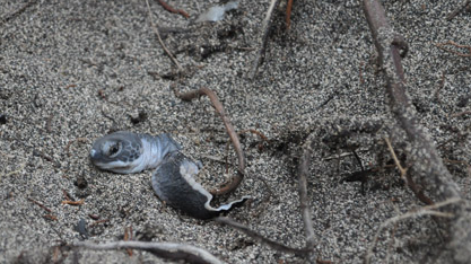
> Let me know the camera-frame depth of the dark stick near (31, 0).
around 10.2 inches
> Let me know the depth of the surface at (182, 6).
around 10.8 inches
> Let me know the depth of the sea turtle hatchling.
around 8.8 inches
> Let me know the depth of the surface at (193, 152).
around 9.3 inches
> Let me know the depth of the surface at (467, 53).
around 9.1 inches
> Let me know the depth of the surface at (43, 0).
around 10.8 inches
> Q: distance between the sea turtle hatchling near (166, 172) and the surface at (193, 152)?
around 0.6 inches
